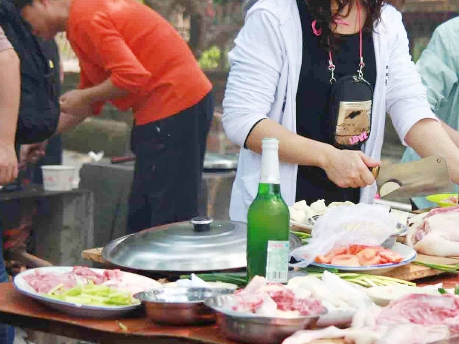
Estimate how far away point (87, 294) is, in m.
2.387
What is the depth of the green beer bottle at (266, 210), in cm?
244.9
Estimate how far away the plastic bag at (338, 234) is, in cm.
284.8
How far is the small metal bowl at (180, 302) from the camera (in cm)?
225.4
